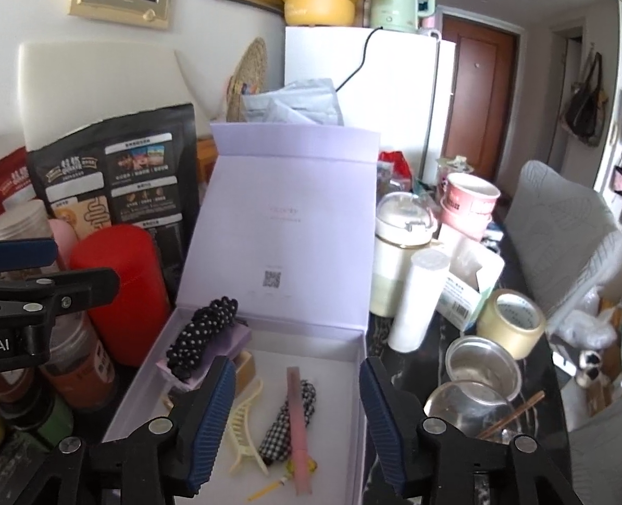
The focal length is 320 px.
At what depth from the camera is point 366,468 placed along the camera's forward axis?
0.255 m

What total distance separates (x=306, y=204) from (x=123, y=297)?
0.238 m

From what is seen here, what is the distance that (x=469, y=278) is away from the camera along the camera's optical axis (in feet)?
1.343

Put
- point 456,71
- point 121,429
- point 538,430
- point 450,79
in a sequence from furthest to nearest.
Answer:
point 456,71, point 450,79, point 538,430, point 121,429

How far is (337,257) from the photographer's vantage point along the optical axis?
36.7cm

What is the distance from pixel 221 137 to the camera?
409 millimetres

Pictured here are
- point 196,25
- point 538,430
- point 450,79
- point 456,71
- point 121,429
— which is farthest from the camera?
point 456,71

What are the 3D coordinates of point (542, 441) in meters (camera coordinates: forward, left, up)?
(0.261, -0.284, -0.217)

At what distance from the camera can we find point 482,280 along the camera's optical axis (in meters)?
0.388

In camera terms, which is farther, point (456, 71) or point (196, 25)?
point (456, 71)

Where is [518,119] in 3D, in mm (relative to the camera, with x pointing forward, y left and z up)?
(2721, -2237, 1479)

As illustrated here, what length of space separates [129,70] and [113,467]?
0.593 metres

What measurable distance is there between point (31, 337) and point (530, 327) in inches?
20.78

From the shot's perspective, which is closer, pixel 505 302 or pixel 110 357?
pixel 110 357

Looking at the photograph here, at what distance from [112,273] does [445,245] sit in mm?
428

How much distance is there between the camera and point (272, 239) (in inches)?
14.89

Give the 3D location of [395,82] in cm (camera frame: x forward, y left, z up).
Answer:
(81.9, -24.8, 49.8)

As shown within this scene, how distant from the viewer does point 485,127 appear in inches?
124.04

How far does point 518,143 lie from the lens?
276.6cm

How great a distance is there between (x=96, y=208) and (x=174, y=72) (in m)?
0.369

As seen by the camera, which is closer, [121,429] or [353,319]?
[121,429]

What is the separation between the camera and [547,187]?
616 millimetres

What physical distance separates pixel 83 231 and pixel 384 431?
1.337 feet
